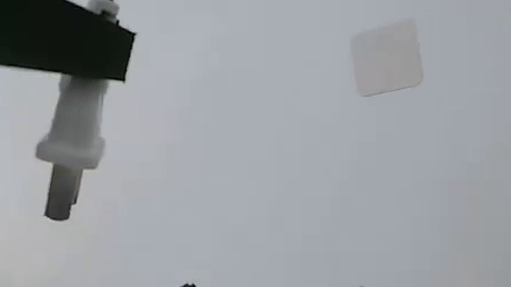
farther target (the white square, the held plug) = The white square
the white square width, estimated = 0.054 m
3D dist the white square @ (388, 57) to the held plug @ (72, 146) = 0.371 m
